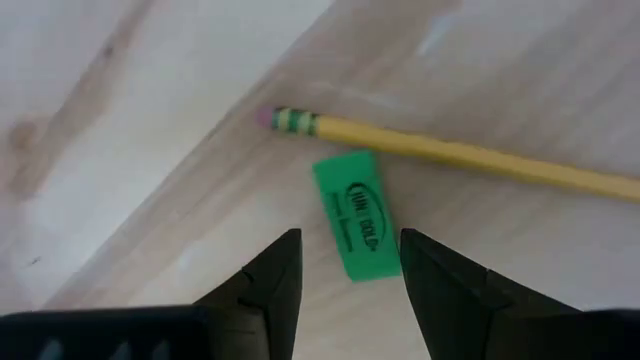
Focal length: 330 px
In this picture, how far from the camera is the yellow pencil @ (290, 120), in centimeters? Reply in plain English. Relative to the camera, the yellow pencil @ (290, 120) sits at a depth of 11.2 cm.
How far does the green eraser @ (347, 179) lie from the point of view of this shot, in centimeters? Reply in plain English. In camera coordinates, the green eraser @ (347, 179) has a depth of 11.0 cm.
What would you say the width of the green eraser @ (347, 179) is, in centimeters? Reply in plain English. The real-world width of the green eraser @ (347, 179) is close to 2.1 cm.
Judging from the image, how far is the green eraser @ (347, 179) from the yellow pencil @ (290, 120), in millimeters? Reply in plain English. The yellow pencil @ (290, 120) lies at a distance from the green eraser @ (347, 179) of about 28 mm.
